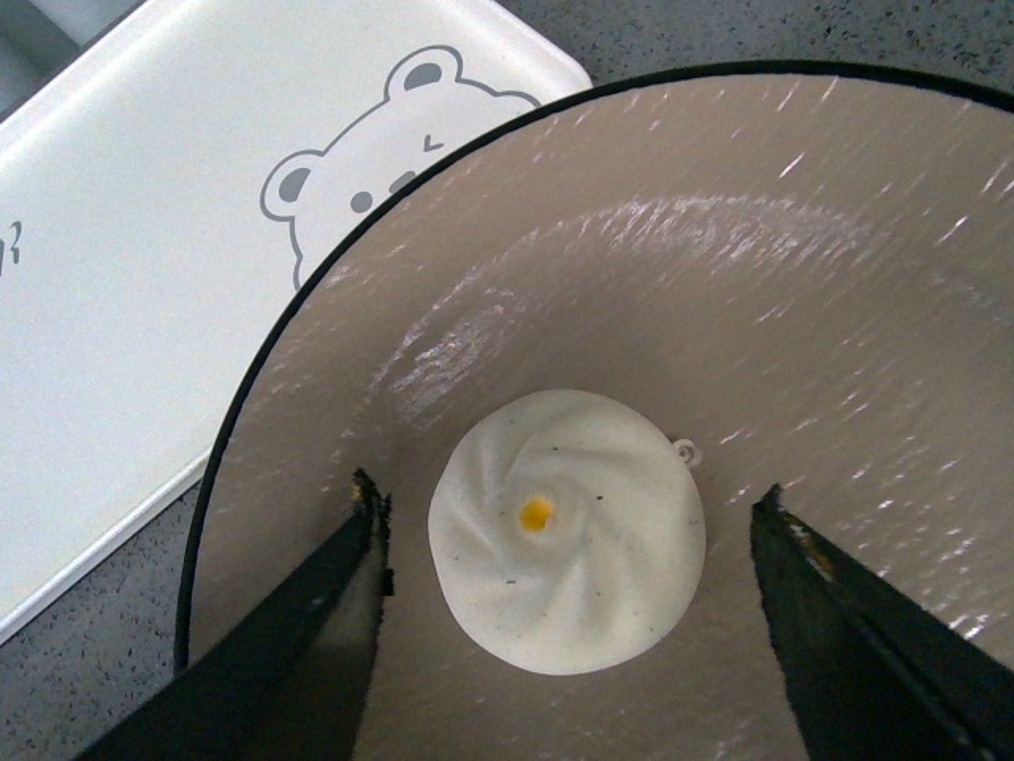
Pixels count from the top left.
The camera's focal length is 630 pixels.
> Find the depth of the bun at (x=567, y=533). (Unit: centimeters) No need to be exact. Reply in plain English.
The camera sees the bun at (x=567, y=533) at a depth of 12 centimeters.
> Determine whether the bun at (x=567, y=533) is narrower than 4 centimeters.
No.
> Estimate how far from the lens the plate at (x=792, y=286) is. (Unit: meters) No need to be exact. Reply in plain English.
Measured from the camera, the plate at (x=792, y=286) is 0.15 meters away.
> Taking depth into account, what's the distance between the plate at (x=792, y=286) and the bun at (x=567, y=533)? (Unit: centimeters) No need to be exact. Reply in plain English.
A string stretched from the plate at (x=792, y=286) to the bun at (x=567, y=533) would measure 8 centimeters.
